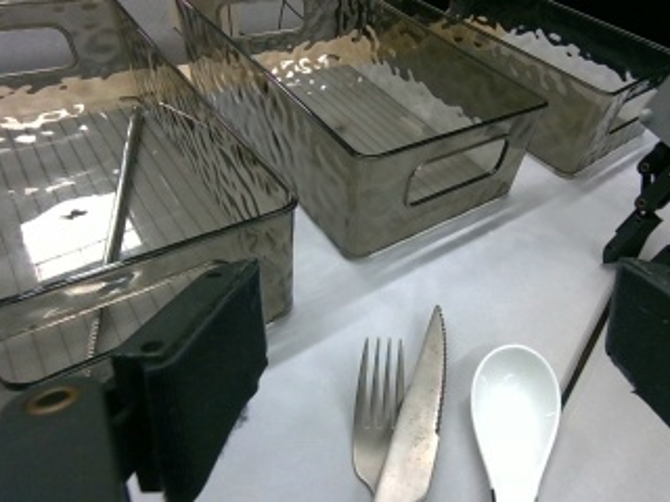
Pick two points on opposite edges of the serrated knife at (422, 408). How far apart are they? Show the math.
True size ≈ 1.7 cm
Opposite edges: (403, 403), (440, 413)
Size in pixels = √((440 - 403)² + (413 - 403)²) = 38 px
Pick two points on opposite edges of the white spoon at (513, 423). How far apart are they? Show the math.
True size ≈ 4.1 cm
Opposite edges: (474, 423), (557, 423)
Size in pixels = 557 - 474 = 83 px
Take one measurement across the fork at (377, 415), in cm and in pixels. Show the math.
True size ≈ 1.9 cm
Opposite edges: (354, 413), (396, 417)
Size in pixels = √((396 - 354)² + (417 - 413)²) = 42 px
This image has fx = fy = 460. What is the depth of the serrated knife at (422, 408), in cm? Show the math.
Depth = focal length · true size / size in pixels = 460 · 1.7 / 38 = 20.6 cm
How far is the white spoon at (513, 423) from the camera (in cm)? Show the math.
Depth = focal length · true size / size in pixels = 460 · 4.1 / 83 = 22.7 cm
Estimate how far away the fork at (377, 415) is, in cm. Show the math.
Depth = focal length · true size / size in pixels = 460 · 1.9 / 42 = 20.8 cm
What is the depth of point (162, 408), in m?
0.062
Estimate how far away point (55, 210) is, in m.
0.265
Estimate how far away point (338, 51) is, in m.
0.461
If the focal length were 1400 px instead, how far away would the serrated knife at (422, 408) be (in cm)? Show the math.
Depth = focal length · true size / size in pixels = 1400 · 1.7 / 38 = 62.6 cm
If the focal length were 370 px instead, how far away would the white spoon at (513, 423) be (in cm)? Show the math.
Depth = focal length · true size / size in pixels = 370 · 4.1 / 83 = 18.3 cm
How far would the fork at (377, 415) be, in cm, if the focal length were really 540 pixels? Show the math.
Depth = focal length · true size / size in pixels = 540 · 1.9 / 42 = 24.4 cm
